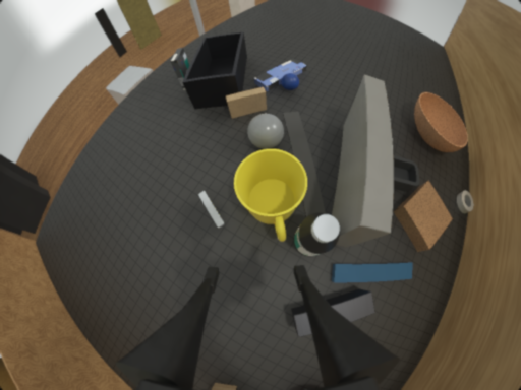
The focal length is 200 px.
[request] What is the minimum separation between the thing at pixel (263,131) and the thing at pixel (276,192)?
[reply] ~0.045 m
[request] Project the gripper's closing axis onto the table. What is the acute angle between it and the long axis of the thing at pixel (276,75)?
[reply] ~39 deg
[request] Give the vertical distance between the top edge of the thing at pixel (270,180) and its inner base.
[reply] ~0.083 m
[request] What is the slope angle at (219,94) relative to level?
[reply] ~90 deg
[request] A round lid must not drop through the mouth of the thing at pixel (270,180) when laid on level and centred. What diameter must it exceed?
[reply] ~0.093 m
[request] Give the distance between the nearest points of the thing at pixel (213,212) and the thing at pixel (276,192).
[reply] ~0.047 m
